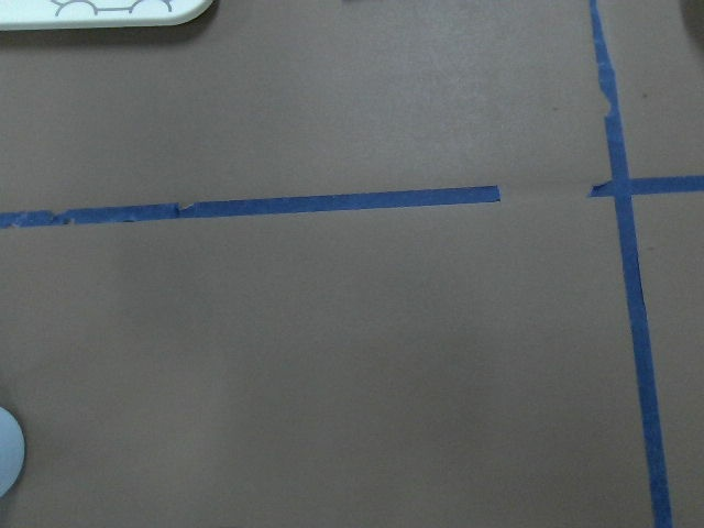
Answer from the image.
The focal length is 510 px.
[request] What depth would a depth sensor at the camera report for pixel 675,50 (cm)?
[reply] approximately 31.3 centimetres
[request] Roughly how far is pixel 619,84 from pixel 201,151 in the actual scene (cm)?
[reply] approximately 26.0 centimetres
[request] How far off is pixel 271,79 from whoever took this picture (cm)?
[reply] approximately 32.1 centimetres
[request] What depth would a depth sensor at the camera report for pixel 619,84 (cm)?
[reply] approximately 31.1 centimetres
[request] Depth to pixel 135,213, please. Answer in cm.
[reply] approximately 31.0 centimetres
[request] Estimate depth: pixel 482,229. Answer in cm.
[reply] approximately 30.0 centimetres
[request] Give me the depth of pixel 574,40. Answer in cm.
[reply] approximately 31.7 centimetres
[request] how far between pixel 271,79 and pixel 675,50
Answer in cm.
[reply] approximately 25.2 centimetres
